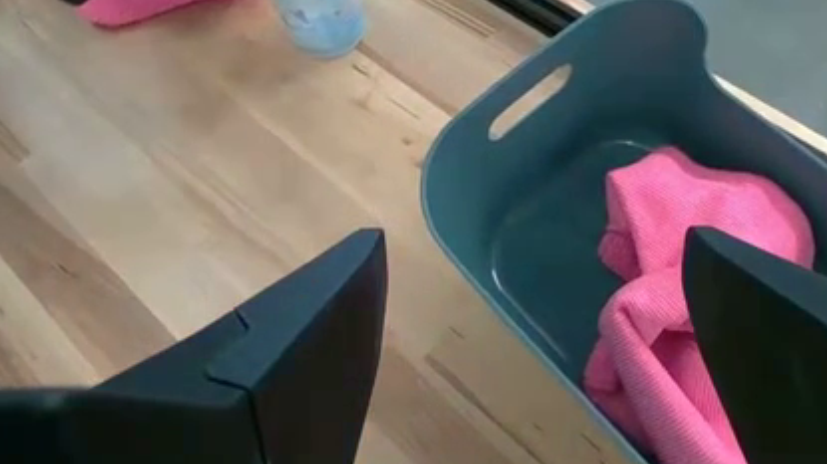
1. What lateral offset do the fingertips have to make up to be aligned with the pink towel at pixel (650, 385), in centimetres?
7.0 right
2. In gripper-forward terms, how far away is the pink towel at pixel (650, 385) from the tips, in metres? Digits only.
0.155
